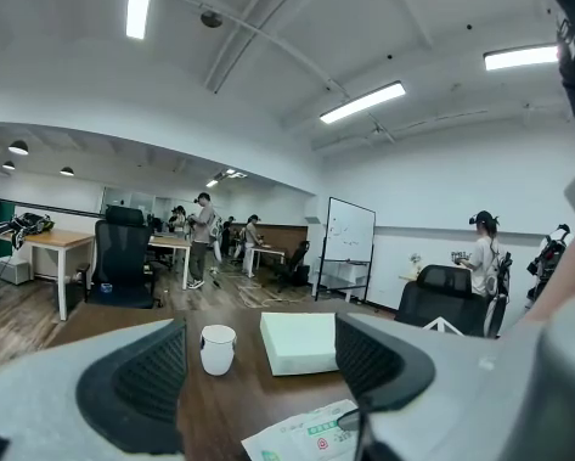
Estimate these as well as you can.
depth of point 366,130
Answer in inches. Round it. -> About 128 inches.
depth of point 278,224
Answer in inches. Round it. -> About 208 inches.
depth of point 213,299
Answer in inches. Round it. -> About 96 inches.
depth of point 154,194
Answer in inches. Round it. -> About 165 inches.
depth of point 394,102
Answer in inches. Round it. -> About 94 inches.
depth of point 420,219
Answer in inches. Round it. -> About 110 inches.
